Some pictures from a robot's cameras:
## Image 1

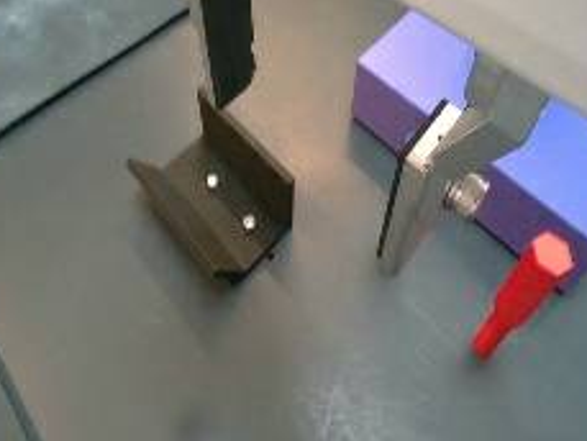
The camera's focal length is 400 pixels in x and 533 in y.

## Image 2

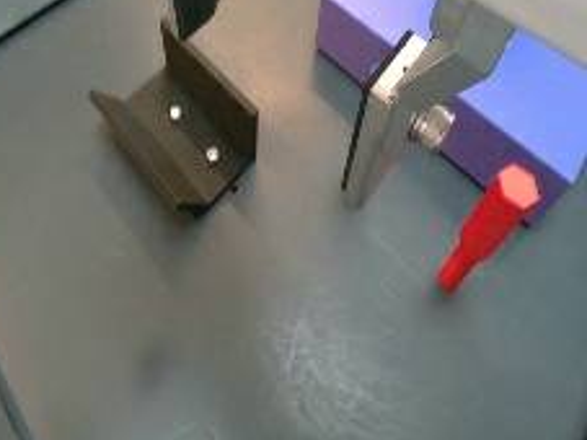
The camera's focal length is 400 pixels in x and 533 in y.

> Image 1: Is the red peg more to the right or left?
Right.
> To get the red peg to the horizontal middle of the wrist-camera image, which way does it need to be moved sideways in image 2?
Left.
